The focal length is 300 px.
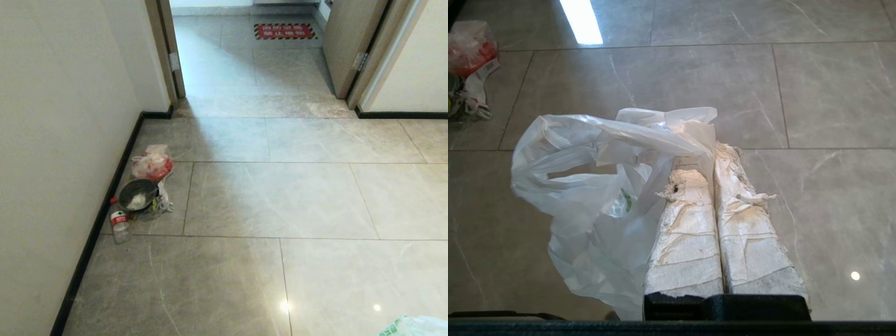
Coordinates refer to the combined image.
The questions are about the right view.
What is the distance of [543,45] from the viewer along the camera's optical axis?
3.542 ft

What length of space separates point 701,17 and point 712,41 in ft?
0.430

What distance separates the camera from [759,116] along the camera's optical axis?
85.8 centimetres

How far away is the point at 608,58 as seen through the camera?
40.19 inches

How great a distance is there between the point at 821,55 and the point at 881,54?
186 mm

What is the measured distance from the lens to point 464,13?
120.8 cm

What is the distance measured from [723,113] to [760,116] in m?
0.106

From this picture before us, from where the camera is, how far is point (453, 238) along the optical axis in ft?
2.493

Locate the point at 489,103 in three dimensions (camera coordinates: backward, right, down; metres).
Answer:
(-0.965, -0.576, -0.202)

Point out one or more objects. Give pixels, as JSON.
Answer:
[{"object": "trash bag", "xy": [592, 196]}]

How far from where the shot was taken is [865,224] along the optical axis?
689 mm

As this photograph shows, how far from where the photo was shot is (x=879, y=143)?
0.786 m

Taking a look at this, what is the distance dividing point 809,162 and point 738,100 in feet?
0.895

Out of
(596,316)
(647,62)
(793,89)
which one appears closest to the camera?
(596,316)

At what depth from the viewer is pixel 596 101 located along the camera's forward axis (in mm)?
934

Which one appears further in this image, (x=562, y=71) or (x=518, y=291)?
(x=562, y=71)

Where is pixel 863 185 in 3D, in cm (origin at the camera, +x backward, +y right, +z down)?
(-73.5, 48.1, 4.3)
